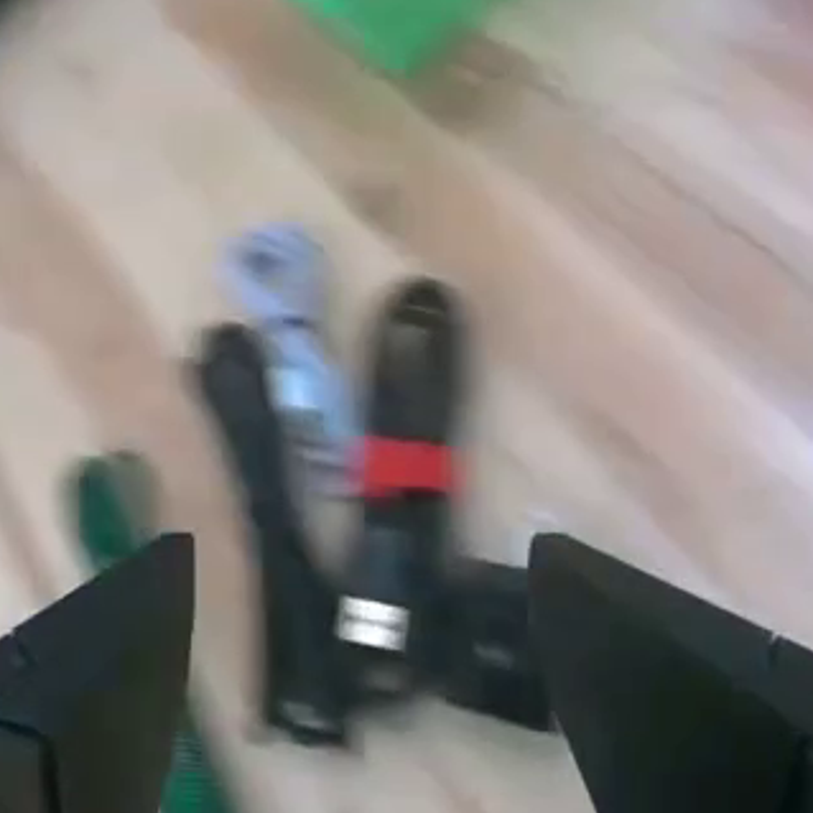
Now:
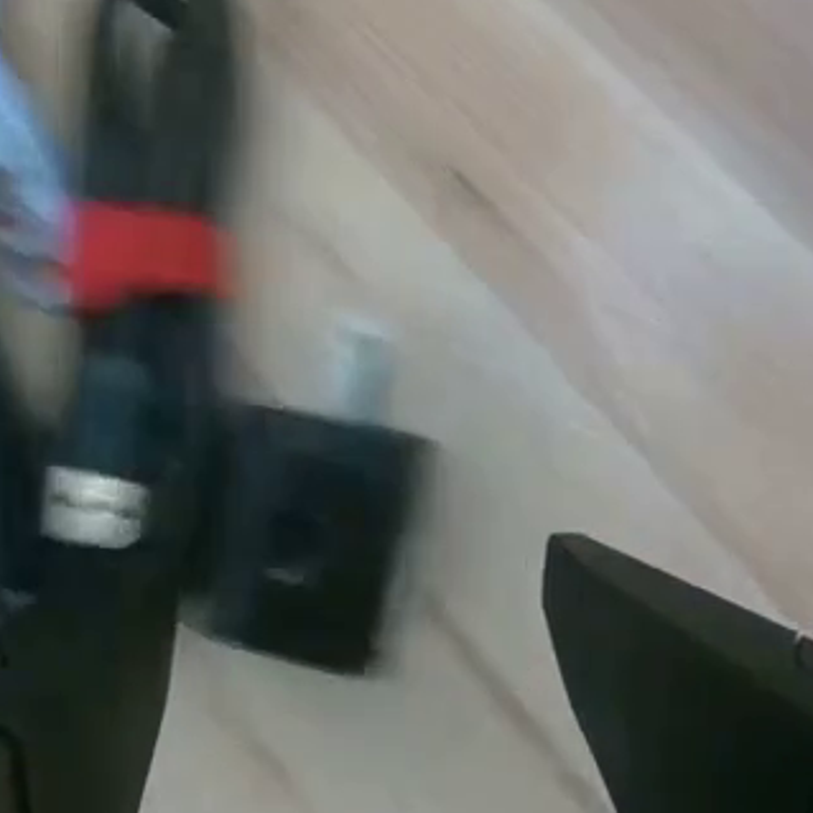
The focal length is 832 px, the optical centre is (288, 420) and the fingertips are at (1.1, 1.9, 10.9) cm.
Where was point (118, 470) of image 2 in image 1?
[387, 599]
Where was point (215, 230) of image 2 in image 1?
[450, 455]
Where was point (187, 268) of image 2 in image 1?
[432, 478]
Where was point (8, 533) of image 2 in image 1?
[319, 642]
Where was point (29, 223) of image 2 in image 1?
[332, 448]
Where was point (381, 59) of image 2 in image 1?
[559, 351]
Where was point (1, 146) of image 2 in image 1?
[318, 402]
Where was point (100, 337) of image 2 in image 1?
[374, 516]
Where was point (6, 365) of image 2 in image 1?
[309, 537]
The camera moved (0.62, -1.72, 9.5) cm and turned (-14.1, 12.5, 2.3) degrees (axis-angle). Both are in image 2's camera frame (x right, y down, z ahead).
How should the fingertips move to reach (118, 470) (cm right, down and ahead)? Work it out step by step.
In image 1: (387, 599)
Lens distortion: small
With the camera's turn undone = (387, 599) rotated by (14.1, -12.5, -2.3) degrees = (207, 390)
Disparity in x = 207 - 118 = 89 px
Pixels from centre = 207 - 288 = -81 px
Depth = (focal length * move right - pixels from centre * move ahead) / disparity = (832 * 0.62 - (-81) * 9.5) / 89 = (515.84 - (-769.5)) / 89 = 1285.34 / 89 = 14.4 cm
Right of the camera = (x - centre x) * depth / focal length = (118 - 288) * 14.4 / 832 = -2.9 cm
Down from the camera = (y - centre y) * depth / focal length = (470 - 420) * 14.4 / 832 = 0.9 cm
From the fingertips = (right, down, depth) - fingertips = (-2.9, 0.9, 14.4) - (1.1, 1.9, 10.9) = (-4.0, -1.0, 3.5) cm
If I closed now, would that point be between the fingertips? no
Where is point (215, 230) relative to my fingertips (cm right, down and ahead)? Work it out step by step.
In image 1: (450, 455)
Lens distortion: small
With the camera's turn undone = (450, 455) rotated by (14.1, -12.5, -2.3) degrees = (264, 245)
Disparity in x = 264 - 215 = 49 px
Pixels from centre = 264 - 288 = -24 px
Depth = (focal length * move right - pixels from centre * move ahead) / disparity = (832 * 0.62 - (-24) * 9.5) / 49 = (515.84 - (-228)) / 49 = 743.84 / 49 = 15.2 cm
Right of the camera = (x - centre x) * depth / focal length = (215 - 288) * 15.2 / 832 = -1.3 cm
Down from the camera = (y - centre y) * depth / focal length = (230 - 420) * 15.2 / 832 = -3.5 cm
From the fingertips = (right, down, depth) - fingertips = (-1.3, -3.5, 15.2) - (1.1, 1.9, 10.9) = (-2.4, -5.4, 4.3) cm
If I closed now, would that point be between the fingertips? no
